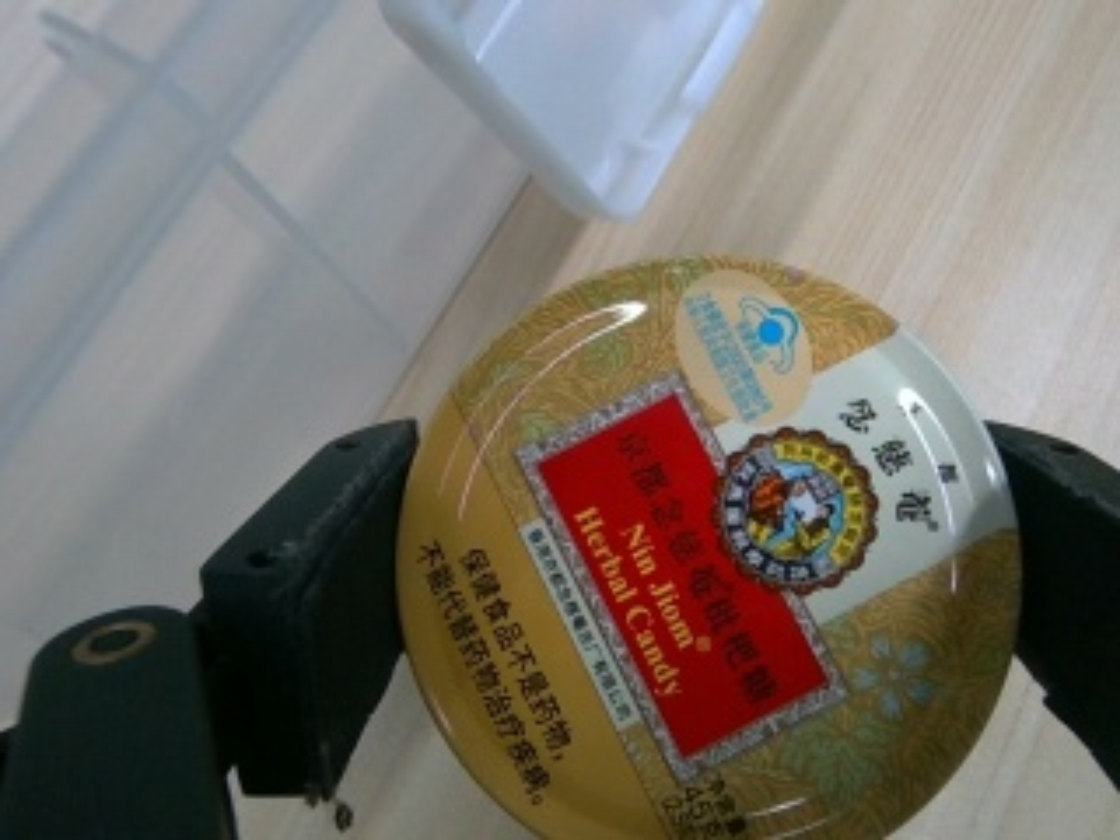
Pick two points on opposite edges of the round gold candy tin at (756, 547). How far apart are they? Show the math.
Real span ≈ 6.4 cm
Edge pixels: (400, 547), (1016, 547)
Apparent span = 1016 - 400 = 616 px
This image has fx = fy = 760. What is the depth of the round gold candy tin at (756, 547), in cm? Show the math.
Depth = focal length * real span / apparent span = 760 * 6.4 / 616 = 7.9 cm
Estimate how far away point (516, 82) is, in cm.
10.4
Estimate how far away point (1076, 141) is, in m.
0.18
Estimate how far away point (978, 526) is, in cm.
7.7
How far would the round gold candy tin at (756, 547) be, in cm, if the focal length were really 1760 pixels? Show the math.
Depth = focal length * real span / apparent span = 1760 * 6.4 / 616 = 18.3 cm
